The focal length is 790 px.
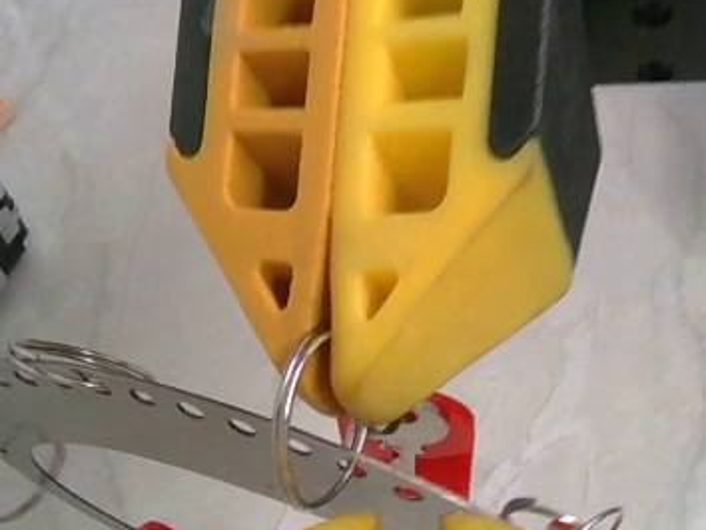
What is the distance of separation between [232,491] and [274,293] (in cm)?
31.2

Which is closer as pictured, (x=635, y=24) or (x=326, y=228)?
(x=326, y=228)

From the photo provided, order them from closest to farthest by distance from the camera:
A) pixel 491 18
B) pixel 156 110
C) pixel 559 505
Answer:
pixel 491 18
pixel 559 505
pixel 156 110

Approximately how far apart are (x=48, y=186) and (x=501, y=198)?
0.50 meters

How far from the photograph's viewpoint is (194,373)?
0.43 m

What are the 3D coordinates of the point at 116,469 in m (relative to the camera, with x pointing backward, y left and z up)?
(-0.401, 0.118, -0.103)

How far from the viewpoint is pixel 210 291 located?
0.47 m

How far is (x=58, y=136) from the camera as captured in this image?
0.56m

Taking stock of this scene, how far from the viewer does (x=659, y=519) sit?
1.190ft

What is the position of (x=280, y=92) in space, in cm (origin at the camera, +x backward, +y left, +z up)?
(-10.7, 1.0, 2.3)

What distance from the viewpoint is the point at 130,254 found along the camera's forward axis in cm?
49.1

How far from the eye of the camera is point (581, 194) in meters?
0.11

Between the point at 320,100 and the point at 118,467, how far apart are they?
0.35 metres

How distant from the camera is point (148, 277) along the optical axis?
478mm

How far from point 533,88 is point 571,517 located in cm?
32.3

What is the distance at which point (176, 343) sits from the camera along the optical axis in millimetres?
446

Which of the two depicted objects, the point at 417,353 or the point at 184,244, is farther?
the point at 184,244

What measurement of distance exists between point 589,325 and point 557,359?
3.0cm

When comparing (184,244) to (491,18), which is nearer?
(491,18)

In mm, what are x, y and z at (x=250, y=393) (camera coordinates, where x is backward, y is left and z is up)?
(-423, 54, -69)

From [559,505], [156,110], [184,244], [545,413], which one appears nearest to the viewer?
[559,505]

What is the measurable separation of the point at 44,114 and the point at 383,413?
0.55 meters

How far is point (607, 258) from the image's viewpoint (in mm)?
462
